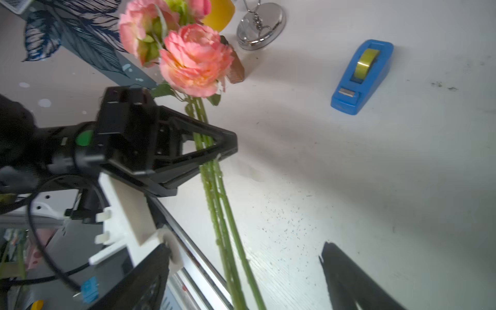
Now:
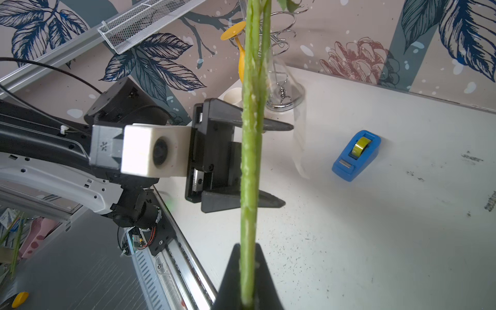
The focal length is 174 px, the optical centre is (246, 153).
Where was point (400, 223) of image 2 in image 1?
[426, 153]
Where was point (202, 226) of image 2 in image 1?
[191, 204]
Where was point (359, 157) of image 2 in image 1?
[365, 79]
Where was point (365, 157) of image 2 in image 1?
[374, 76]
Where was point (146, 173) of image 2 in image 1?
moved
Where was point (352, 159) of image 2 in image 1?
[355, 83]
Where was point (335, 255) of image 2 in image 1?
[344, 208]
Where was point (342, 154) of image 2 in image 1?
[342, 81]
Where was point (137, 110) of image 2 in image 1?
moved
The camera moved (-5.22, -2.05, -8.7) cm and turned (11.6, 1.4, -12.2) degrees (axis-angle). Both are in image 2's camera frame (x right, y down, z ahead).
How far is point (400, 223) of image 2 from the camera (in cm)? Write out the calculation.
In image 1: (426, 153)
Lens distortion: small
With the camera's turn undone = (426, 153) rotated by (-11.6, -1.4, 12.2) degrees = (417, 227)
Disparity in x = 417 − 400 = 17 px
Pixels from centre = 417 − 246 = 171 px
Depth = (focal length × move right − pixels from centre × move ahead) / disparity = (174 × (-5.22) − 171 × (-8.7)) / 17 = (-908.28 − (-1487.7)) / 17 = 579.42 / 17 = 34.1 cm
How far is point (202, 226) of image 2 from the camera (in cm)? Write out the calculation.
In image 1: (191, 204)
Lens distortion: small
With the camera's turn undone = (191, 204) rotated by (-11.6, -1.4, 12.2) degrees = (167, 231)
Disparity in x = 167 − 202 = -35 px
Pixels from centre = 167 − 246 = -79 px
Depth = (focal length × move right − pixels from centre × move ahead) / disparity = (174 × (-5.22) − (-79) × (-8.7)) / (-35) = (-908.28 − 687.3) / (-35) = -1595.58 / (-35) = 45.6 cm
